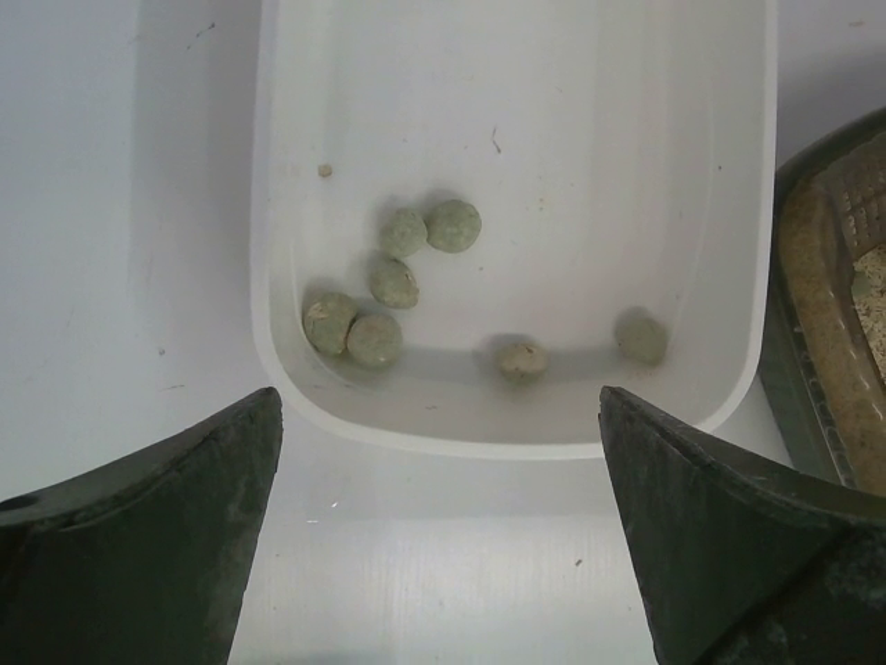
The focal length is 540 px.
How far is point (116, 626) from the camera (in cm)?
7.5
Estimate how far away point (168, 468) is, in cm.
9.0
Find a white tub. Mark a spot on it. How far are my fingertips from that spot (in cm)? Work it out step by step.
Where the fingertips would meet: at (439, 401), depth ≈ 14.9 cm
White tub: at (604, 128), depth ≈ 36.5 cm
Ahead = object depth − fingertip depth = 36.5 − 14.9 = 21.6 cm
Right of the fingertips ≈ 10.9 cm
Down from the fingertips ≈ -15.8 cm
Total distance = √(ahead² + right² + down²) = √(21.6² + 10.9² + (-15.8)²) = 28.9 cm
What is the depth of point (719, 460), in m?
0.09
